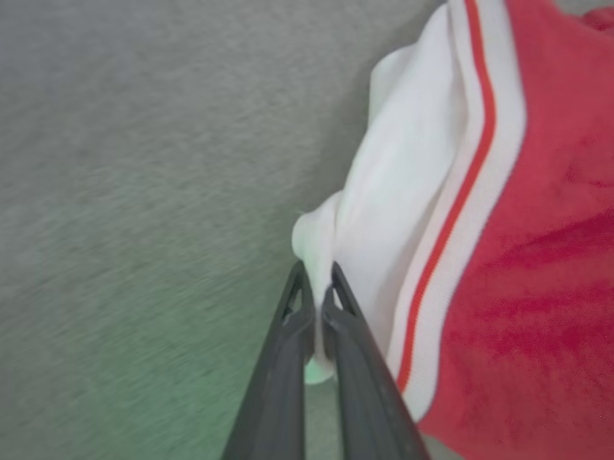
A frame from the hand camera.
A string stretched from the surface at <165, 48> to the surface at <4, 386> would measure 14.2 centimetres.
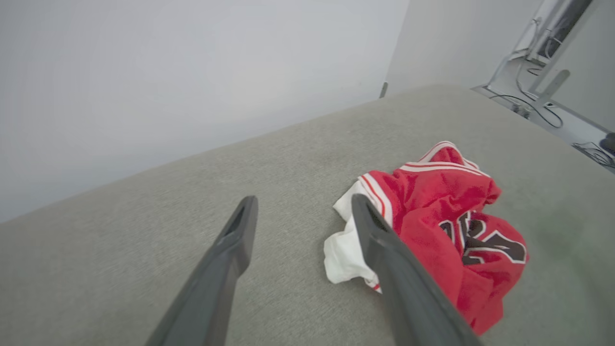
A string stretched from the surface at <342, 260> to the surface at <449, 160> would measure 18.6 centimetres.
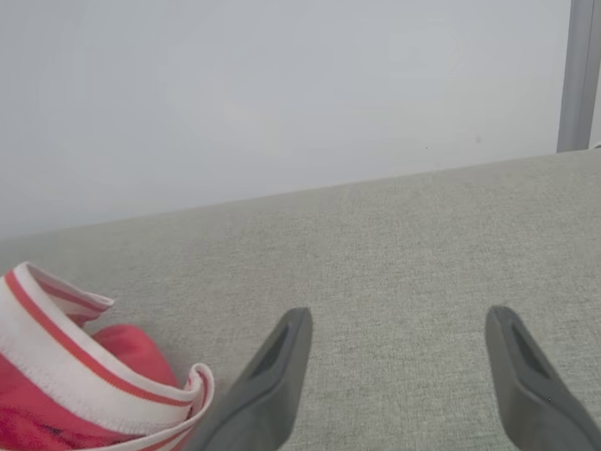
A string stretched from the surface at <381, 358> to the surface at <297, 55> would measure 38.9 centimetres.
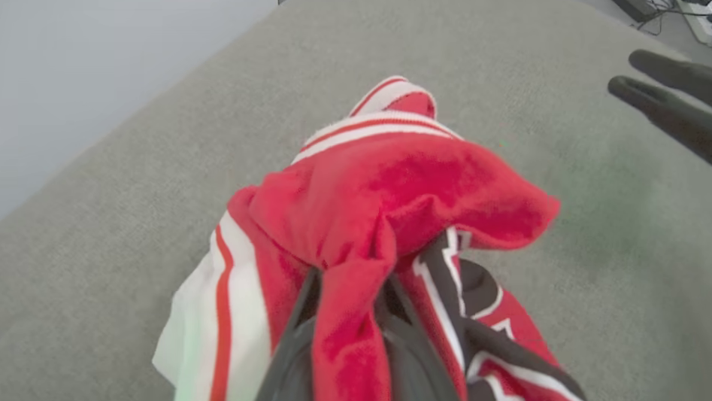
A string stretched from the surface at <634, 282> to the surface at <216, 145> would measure 34.4 centimetres.
